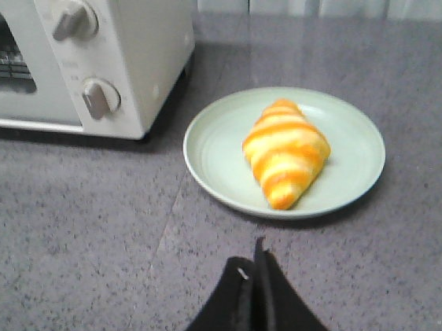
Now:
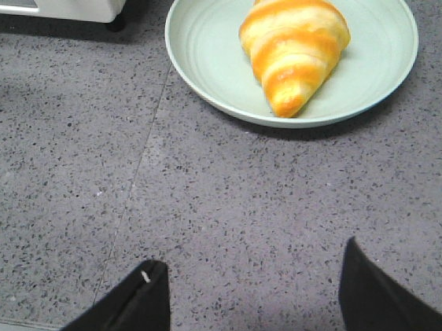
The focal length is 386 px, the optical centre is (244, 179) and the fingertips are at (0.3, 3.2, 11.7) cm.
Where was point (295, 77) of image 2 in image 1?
[287, 179]
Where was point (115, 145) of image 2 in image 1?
[137, 232]
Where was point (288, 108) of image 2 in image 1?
[282, 203]
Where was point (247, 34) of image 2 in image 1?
[248, 148]
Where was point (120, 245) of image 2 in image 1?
[138, 317]
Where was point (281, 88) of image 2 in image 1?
[276, 187]
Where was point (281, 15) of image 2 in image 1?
[275, 134]
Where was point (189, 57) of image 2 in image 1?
[201, 163]
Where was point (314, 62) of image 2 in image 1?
[302, 168]
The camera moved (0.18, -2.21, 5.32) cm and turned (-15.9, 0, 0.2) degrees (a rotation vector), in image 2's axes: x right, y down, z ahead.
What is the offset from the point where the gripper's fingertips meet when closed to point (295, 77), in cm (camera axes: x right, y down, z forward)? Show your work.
In image 1: (287, 179)
Lens distortion: small
Corrected for the turn = (287, 179) rotated by (15.9, 0, -0.2) degrees = (289, 69)
Parallax in y = 69 - 77 = -8 px, too small to triangulate
Estimated depth: about 27.2 cm
Right of the camera = (x - centre x) * depth / focal length = (295 - 244) * 27.2 / 386 = 3.6 cm
Down from the camera = (y - centre y) * depth / focal length = (77 - 179) * 27.2 / 386 = -7.2 cm
Offset = (right, down, depth) - fingertips = (3.6, -7.2, 27.2) - (0.3, 3.2, 11.7) = (3.3, -10.4, 15.5) cm
Between the fingers? no
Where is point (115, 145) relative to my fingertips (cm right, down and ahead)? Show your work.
In image 1: (137, 232)
Lens distortion: small
Corrected for the turn = (137, 232) rotated by (15.9, 0, -0.2) degrees = (137, 125)
Parallax in x = 137 - 115 = 22 px
Pixels from centre = 137 - 244 = -107 px
Depth = (focal length * move right - pixels from centre * move ahead) / parallax = (386 * 0.18 - (-107) * 5.32) / 22 = (69.48 - (-569.24)) / 22 = 638.72 / 22 = 29.0 cm
Right of the camera = (x - centre x) * depth / focal length = (115 - 244) * 29.0 / 386 = -9.7 cm
Down from the camera = (y - centre y) * depth / focal length = (145 - 179) * 29.0 / 386 = -2.6 cm
Offset = (right, down, depth) - fingertips = (-9.7, -2.6, 29.0) - (0.3, 3.2, 11.7) = (-10.0, -5.8, 17.3) cm
Between the fingers? no
